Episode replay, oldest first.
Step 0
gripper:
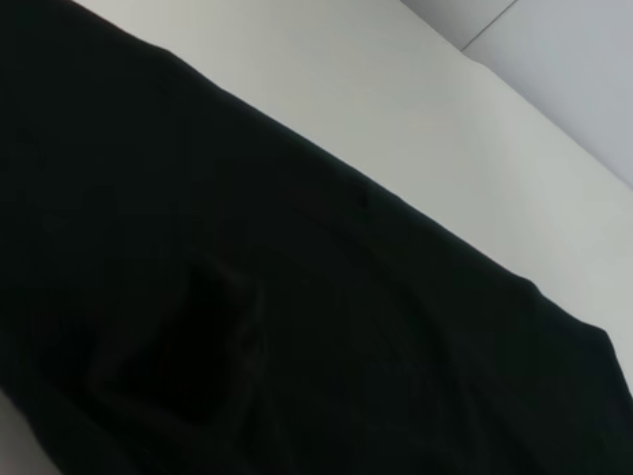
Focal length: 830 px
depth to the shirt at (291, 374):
34.9 cm
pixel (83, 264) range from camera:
29.9 cm
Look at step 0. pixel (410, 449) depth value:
37.8 cm
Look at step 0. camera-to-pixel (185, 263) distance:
34.3 cm
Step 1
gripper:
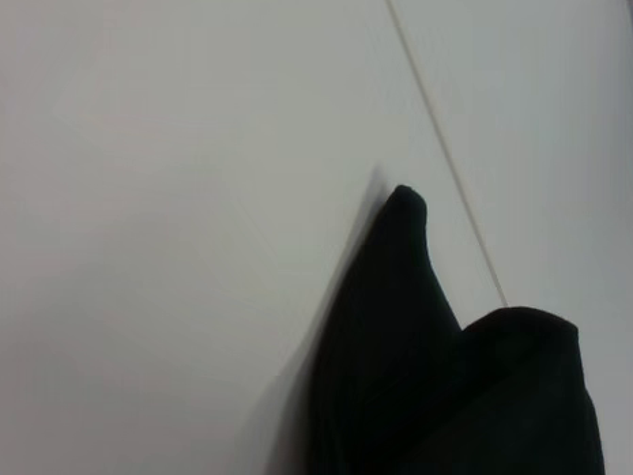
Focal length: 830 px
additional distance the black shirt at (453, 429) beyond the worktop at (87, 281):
7.4 cm
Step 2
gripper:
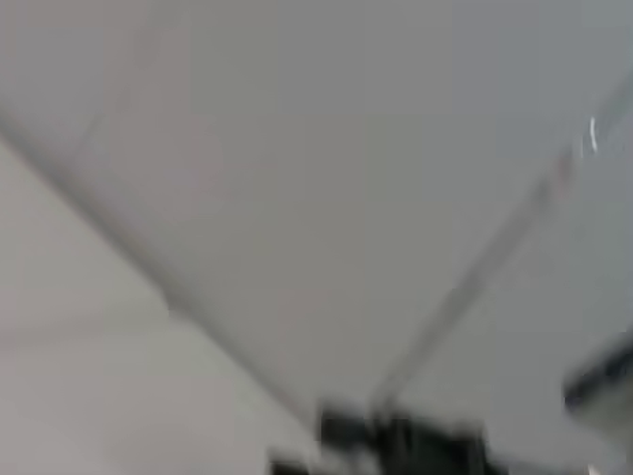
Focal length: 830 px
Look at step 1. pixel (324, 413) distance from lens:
20.3 cm
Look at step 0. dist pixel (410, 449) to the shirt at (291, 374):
7.2 cm
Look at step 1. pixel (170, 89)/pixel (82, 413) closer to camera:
pixel (82, 413)
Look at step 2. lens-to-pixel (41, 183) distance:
72.0 cm
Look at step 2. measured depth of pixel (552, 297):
65.1 cm
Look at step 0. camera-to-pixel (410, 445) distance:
38.1 cm
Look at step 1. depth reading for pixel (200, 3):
20.5 cm
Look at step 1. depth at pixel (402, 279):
26.0 cm
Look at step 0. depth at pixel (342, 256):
44.4 cm
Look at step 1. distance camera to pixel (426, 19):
34.5 cm
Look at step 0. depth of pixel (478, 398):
45.6 cm
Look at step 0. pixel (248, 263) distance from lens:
37.7 cm
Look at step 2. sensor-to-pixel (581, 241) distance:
63.6 cm
